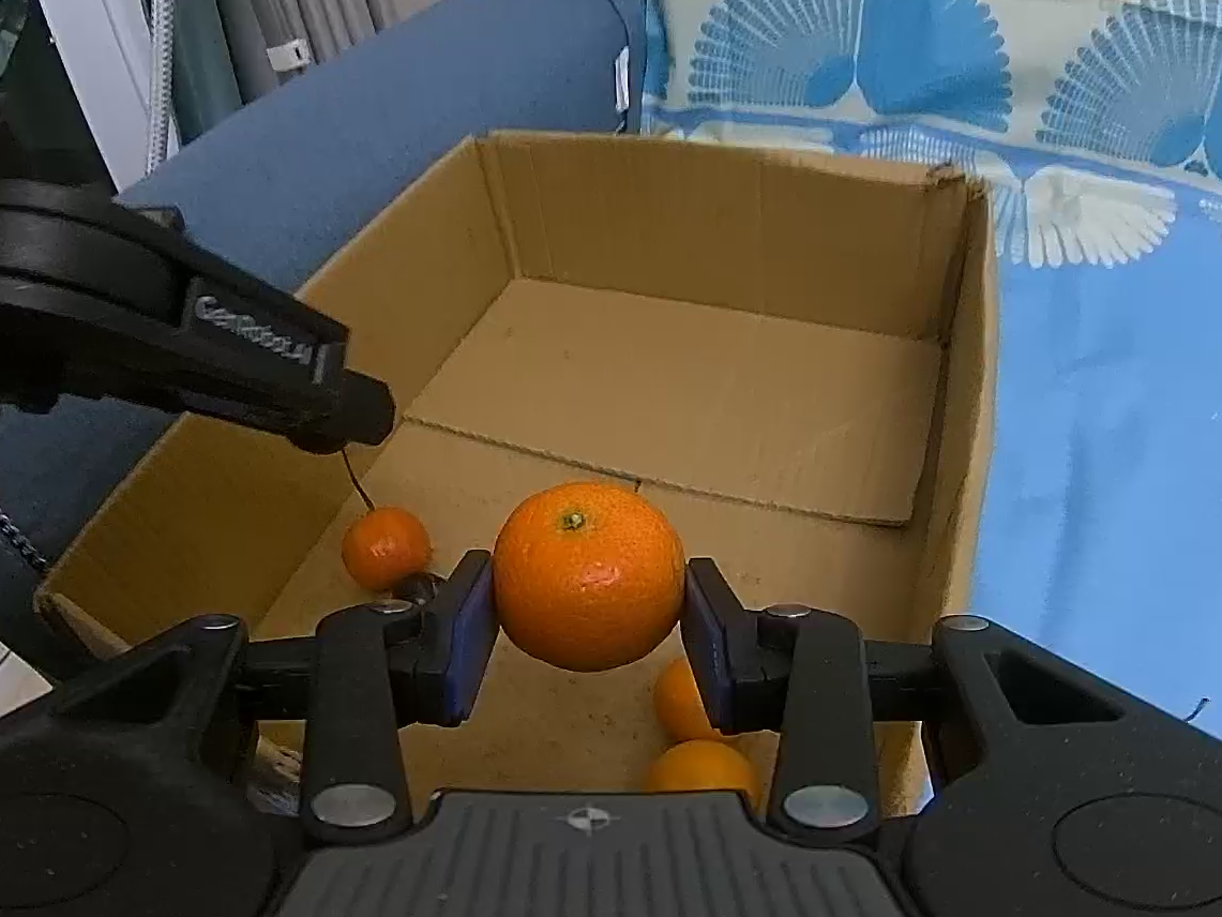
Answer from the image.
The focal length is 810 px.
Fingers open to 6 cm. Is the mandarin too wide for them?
no
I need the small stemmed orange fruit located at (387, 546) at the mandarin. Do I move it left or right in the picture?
right
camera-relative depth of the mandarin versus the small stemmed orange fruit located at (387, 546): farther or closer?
closer
